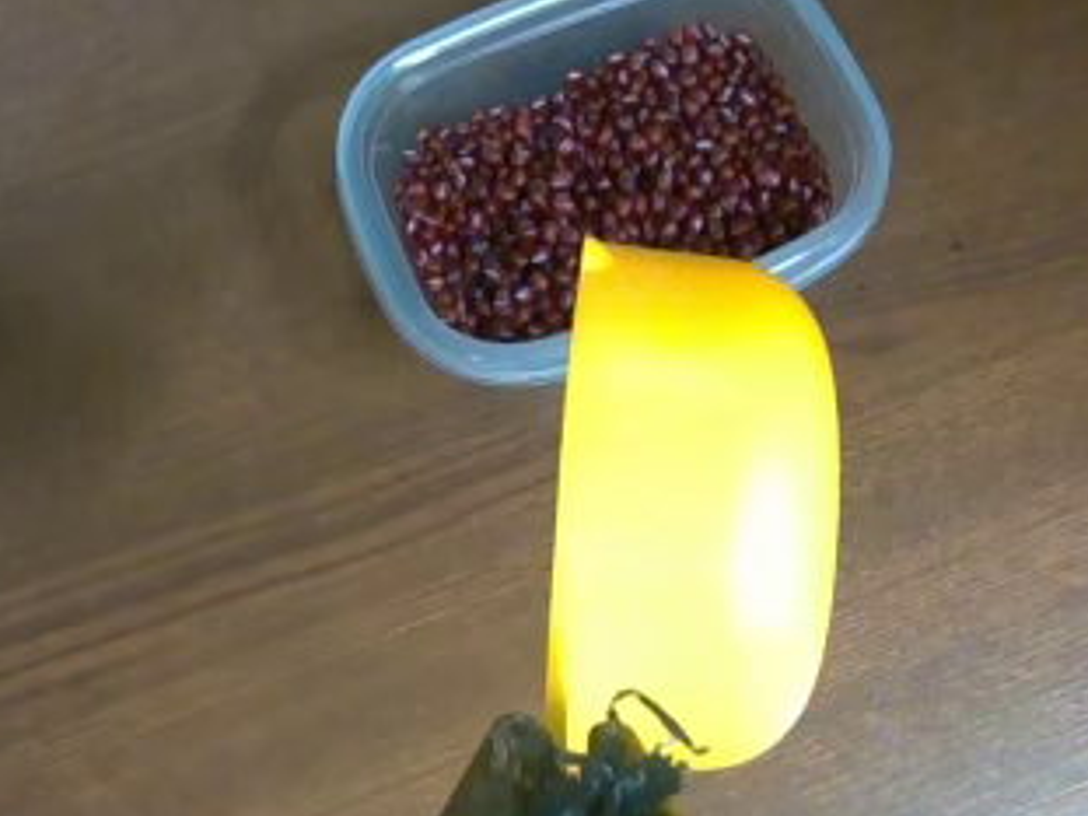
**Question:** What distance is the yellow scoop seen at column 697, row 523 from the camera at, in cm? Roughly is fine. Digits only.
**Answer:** 10

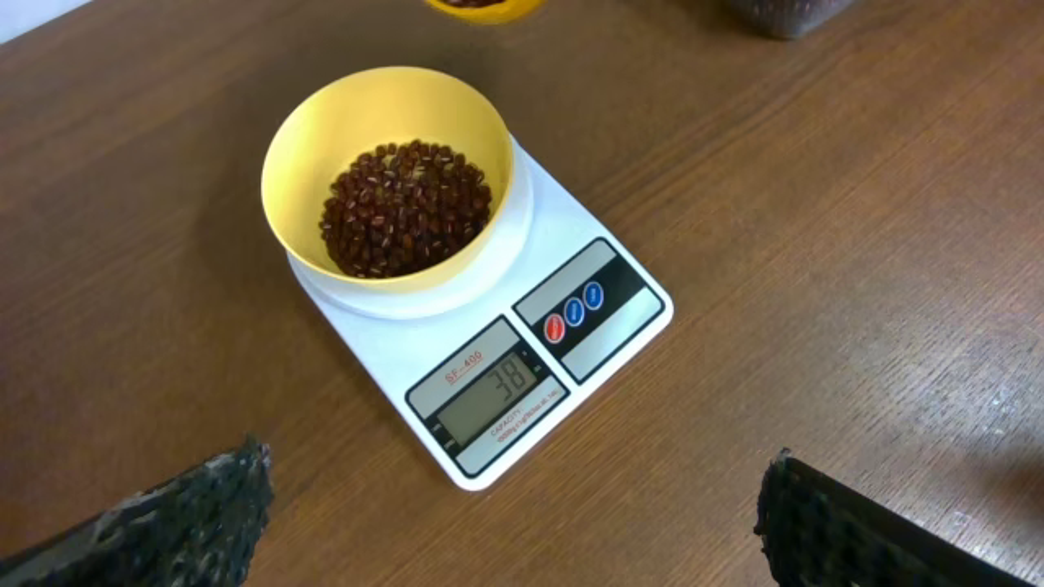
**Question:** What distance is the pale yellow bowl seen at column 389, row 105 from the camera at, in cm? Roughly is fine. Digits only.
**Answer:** 29

